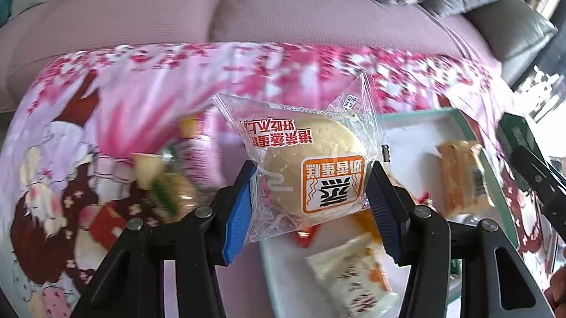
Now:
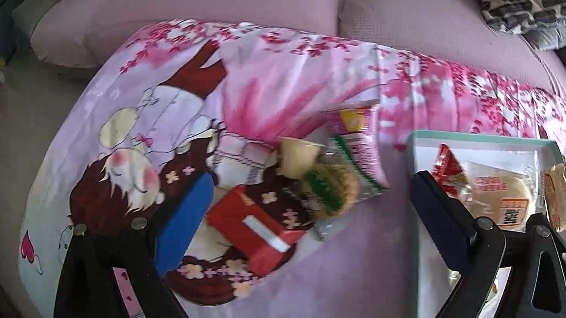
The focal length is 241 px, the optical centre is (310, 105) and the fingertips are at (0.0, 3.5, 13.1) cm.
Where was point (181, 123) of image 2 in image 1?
[69, 153]
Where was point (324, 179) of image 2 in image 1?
[163, 187]
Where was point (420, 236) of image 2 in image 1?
[259, 237]
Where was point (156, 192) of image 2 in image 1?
[61, 217]
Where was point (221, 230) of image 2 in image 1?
[102, 242]
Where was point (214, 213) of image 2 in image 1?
[94, 228]
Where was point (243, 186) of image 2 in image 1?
[112, 202]
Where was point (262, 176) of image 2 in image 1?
[129, 191]
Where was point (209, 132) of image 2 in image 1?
[88, 157]
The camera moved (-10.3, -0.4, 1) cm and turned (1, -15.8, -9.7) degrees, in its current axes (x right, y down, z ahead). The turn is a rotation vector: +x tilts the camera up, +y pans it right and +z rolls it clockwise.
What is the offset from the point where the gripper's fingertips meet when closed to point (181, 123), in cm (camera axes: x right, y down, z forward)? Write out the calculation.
Match in image 1: (69, 153)
Lens distortion: too large to triangulate
Depth by eye ≈ 24.9 cm
Right of the camera ≈ -14.9 cm
Down from the camera ≈ 2.1 cm
Offset = (right, down, depth) - fingertips = (-14.9, 2.1, 24.9) - (0.0, 3.5, 13.1) = (-14.9, -1.4, 11.8) cm
Would the fingertips close on that exact spot? no
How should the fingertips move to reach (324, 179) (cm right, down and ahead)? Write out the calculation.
Match in image 1: (163, 187)
Lens distortion: too large to triangulate
Depth by eye ≈ 19.6 cm
Right of the camera ≈ 1.2 cm
Down from the camera ≈ 6.3 cm
Offset = (right, down, depth) - fingertips = (1.2, 6.3, 19.6) - (0.0, 3.5, 13.1) = (1.2, 2.8, 6.5) cm
Would the fingertips close on that exact spot? no
